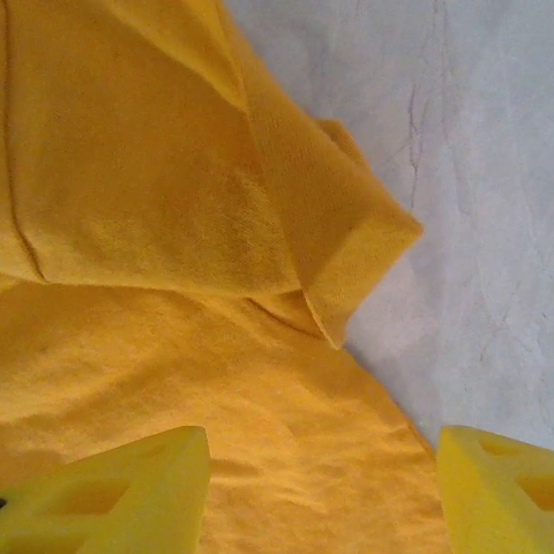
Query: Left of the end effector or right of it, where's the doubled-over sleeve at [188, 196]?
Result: left
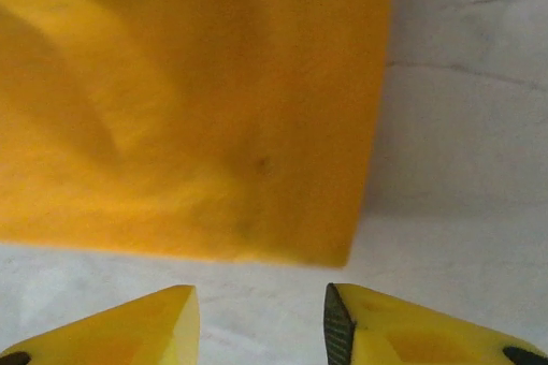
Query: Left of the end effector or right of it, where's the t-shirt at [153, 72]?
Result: left
